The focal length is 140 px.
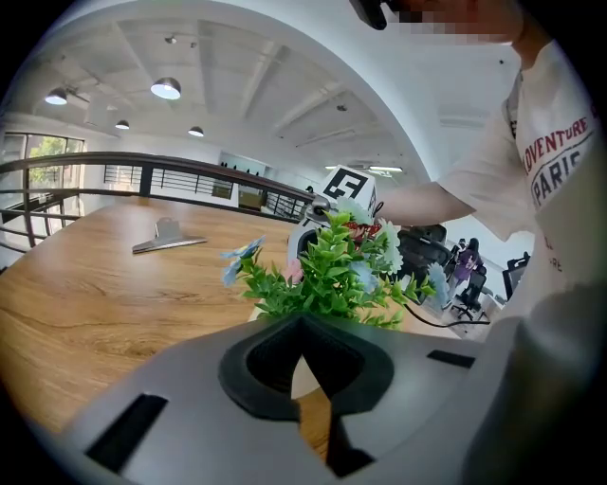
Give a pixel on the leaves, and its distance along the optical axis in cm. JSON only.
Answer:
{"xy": [331, 275], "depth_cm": 10.8}

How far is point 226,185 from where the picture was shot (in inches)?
191.70

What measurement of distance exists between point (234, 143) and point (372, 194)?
6037 mm

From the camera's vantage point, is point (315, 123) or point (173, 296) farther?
point (315, 123)

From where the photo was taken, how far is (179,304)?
0.498ft

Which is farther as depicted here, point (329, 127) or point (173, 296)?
point (329, 127)

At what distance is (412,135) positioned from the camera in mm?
1237

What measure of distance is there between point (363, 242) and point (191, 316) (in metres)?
0.217

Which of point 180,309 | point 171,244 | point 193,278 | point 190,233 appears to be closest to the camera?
point 180,309

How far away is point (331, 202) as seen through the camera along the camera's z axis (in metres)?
0.201

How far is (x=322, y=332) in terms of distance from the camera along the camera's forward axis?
0.075 m

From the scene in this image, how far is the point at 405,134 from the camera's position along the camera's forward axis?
1.202 meters

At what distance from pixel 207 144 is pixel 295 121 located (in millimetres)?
3174

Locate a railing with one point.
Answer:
(142, 175)

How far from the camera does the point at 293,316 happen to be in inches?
3.62

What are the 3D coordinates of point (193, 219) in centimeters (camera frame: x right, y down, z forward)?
(-38.0, -8.5, 43.7)

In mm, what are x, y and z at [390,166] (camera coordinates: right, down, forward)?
(2918, -2498, 3866)

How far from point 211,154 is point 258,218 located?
551.2cm

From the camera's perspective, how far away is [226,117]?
3487 mm
